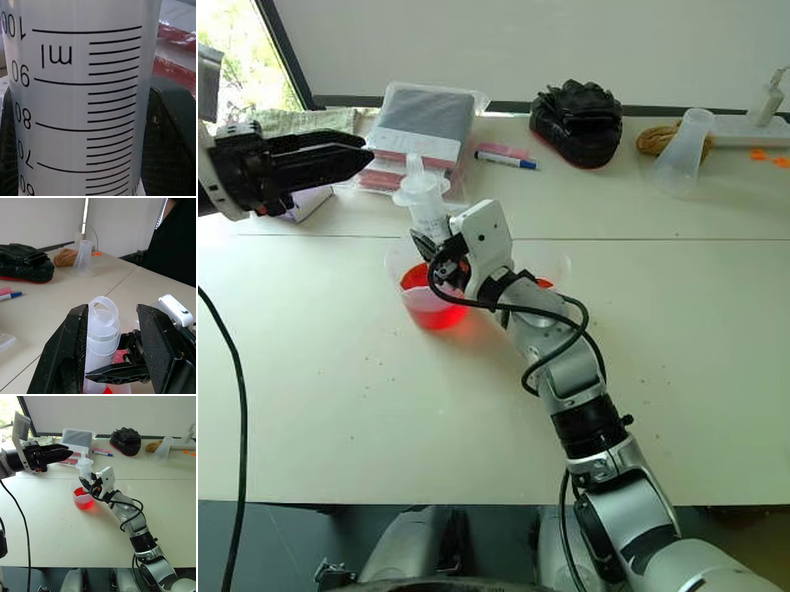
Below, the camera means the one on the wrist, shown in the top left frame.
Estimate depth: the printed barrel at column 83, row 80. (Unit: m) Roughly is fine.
roughly 0.07 meters
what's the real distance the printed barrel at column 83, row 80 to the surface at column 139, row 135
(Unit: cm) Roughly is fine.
roughly 2 centimeters
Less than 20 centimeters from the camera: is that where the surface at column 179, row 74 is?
no
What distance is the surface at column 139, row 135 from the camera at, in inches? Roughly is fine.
roughly 3 inches
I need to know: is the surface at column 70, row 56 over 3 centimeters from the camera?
yes
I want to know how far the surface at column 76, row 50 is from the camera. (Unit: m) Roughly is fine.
roughly 0.06 meters
